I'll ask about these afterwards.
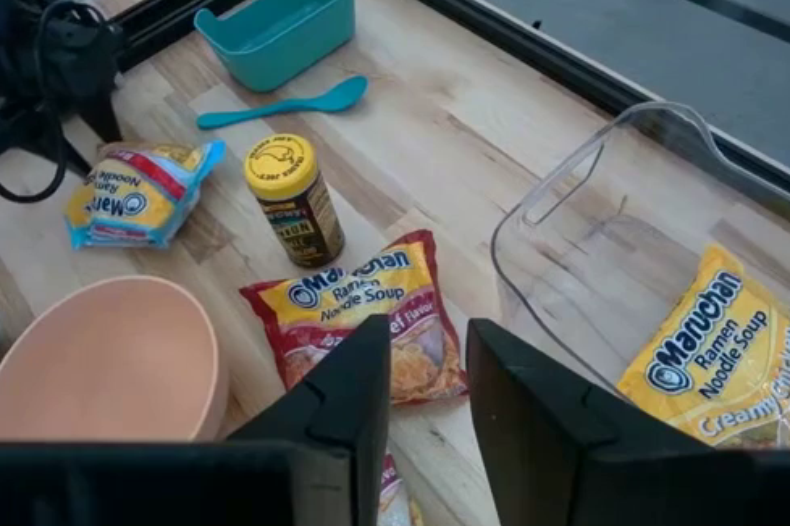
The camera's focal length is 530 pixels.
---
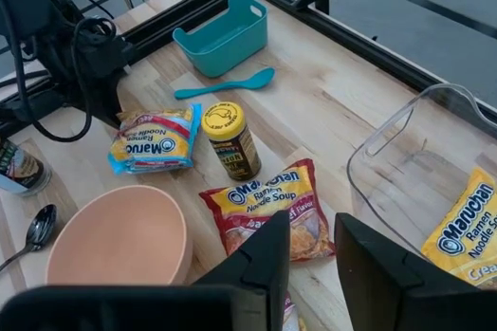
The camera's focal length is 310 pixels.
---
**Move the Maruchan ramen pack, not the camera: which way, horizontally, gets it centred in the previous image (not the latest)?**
left

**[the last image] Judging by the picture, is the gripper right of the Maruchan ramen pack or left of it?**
right

